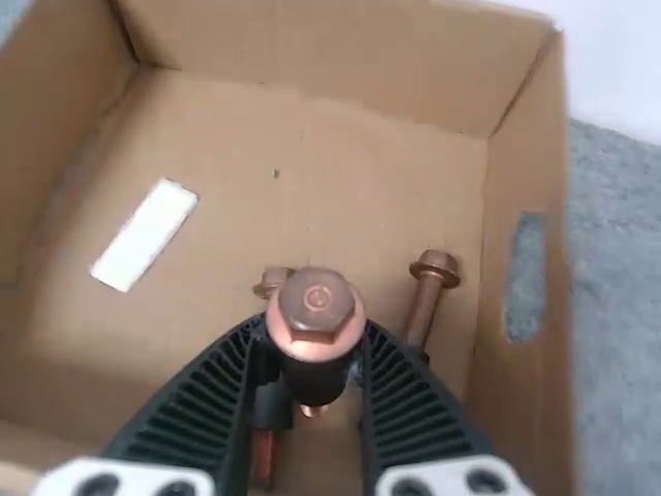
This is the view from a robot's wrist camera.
Query: Looking at this picture, how long is the white label, in centimetres? Just the number.
Result: 5.2
Query: Could you tell me the width of the white label, in centimetres? Just the number.
Result: 2.0
Query: quick check: the copper bolt or the white label closer to cam?
Result: copper bolt
Query: How far away from the viewer does the cardboard box sit, in centimetres? Just the number.
Result: 22.4
